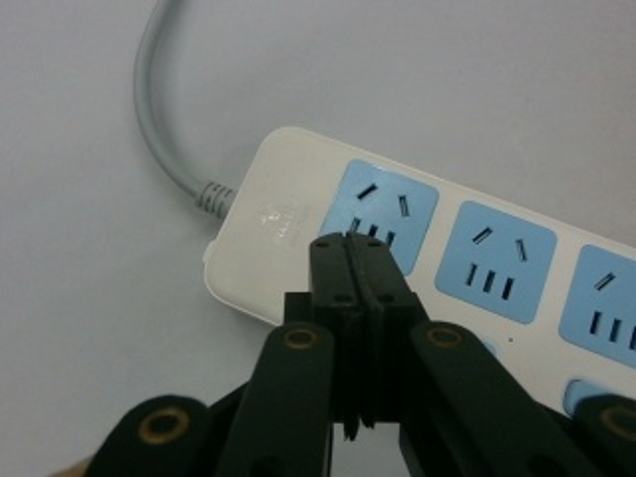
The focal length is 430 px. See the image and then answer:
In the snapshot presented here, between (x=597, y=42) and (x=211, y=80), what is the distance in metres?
0.182

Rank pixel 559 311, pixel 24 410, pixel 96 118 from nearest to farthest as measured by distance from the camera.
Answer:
pixel 559 311 → pixel 24 410 → pixel 96 118

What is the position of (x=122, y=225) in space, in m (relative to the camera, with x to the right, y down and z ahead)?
(-0.085, -0.006, 0.185)

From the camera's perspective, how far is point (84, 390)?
16.8 centimetres

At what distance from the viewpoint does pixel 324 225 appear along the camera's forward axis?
0.153 m

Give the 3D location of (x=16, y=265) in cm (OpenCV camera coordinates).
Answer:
(-12.9, 1.1, 18.1)

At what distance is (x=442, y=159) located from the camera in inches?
7.48

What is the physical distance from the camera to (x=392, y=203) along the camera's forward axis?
0.154 m

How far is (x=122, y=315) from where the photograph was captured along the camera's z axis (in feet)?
0.575

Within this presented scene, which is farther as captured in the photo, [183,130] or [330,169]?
[183,130]

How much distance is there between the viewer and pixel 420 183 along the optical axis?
0.155m

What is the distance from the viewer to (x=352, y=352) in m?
0.078

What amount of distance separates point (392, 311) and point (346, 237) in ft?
0.137

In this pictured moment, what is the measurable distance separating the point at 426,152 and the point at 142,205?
12.7 centimetres

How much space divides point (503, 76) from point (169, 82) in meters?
0.156

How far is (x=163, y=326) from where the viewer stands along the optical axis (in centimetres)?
17.4

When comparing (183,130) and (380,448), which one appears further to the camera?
(183,130)

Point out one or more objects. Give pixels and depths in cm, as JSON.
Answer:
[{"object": "glossy white power strip", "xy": [485, 269], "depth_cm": 14.7}]
